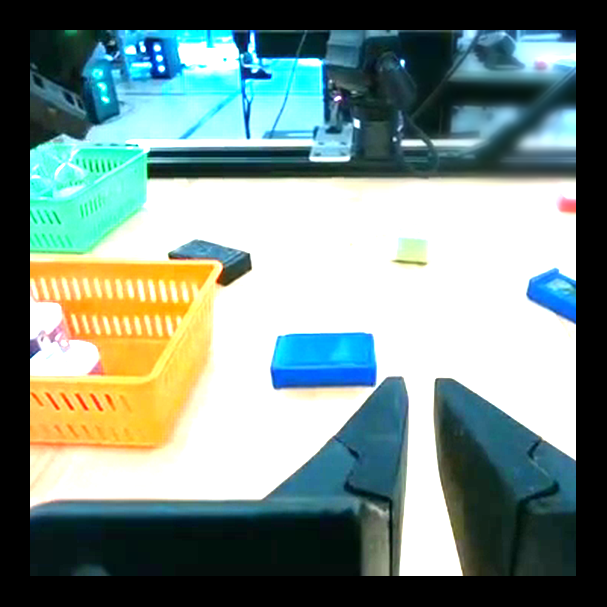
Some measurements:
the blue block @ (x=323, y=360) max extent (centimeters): 6.1
